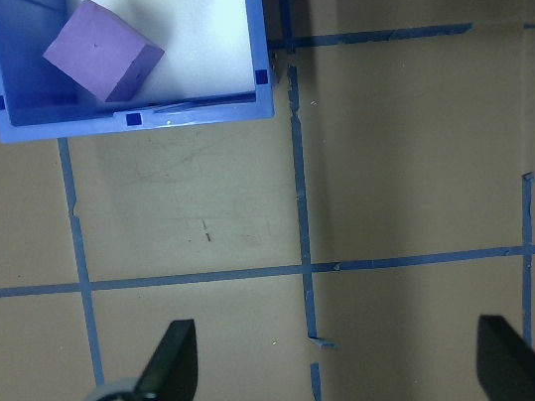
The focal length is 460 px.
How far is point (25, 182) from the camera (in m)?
0.48
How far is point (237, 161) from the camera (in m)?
0.48
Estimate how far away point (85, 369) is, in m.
0.51
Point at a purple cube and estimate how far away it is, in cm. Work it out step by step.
Position in the image: (101, 50)
Edges: (64, 26), (142, 84)
Apparent span = √((142 - 64)² + (84 - 26)²) = 97 px
Actual span ≈ 7.9 cm
Distance from the camera = focal length · actual span / apparent span = 460 · 7.9 / 97 = 37.5 cm
